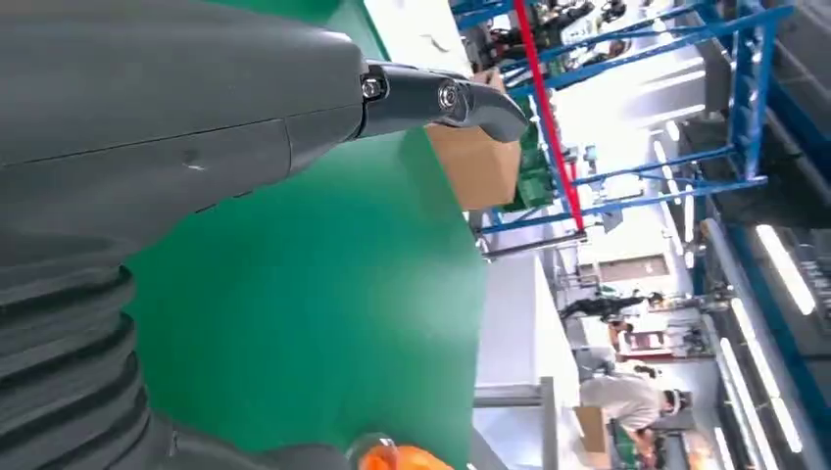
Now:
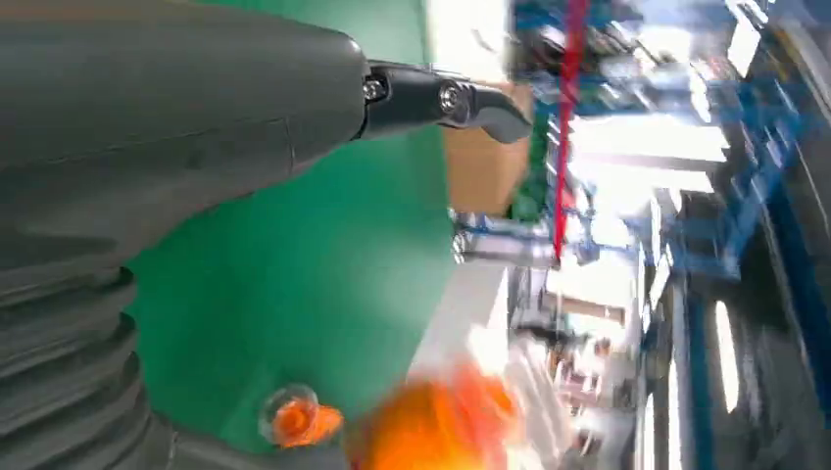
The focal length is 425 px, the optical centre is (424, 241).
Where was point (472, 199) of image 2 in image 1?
[480, 199]
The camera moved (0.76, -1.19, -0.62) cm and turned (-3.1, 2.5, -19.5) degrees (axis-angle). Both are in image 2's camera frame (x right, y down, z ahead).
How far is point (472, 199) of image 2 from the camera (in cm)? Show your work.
Match in image 1: (480, 199)
Lens distortion: small
Without the rotation = (480, 199) rotated by (3.1, -2.5, 19.5) degrees = (476, 194)
Shift in y = 194 − 199 = -5 px, too small to triangulate
Depth ≈ 87.1 cm
